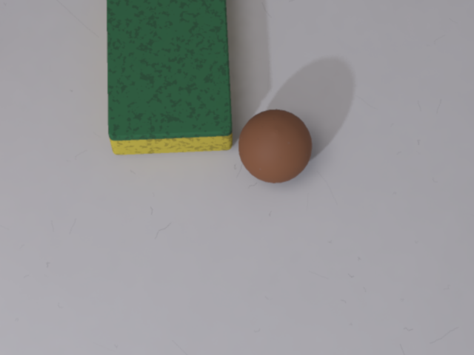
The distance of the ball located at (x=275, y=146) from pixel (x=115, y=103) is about 3.6 inches.
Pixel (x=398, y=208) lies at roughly 27.9 inches from the camera.
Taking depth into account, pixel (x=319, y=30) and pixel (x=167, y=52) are 3.7 inches apart.
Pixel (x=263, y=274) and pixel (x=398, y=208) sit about 3.2 inches from each other.
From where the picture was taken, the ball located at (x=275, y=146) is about 26.8 inches away.
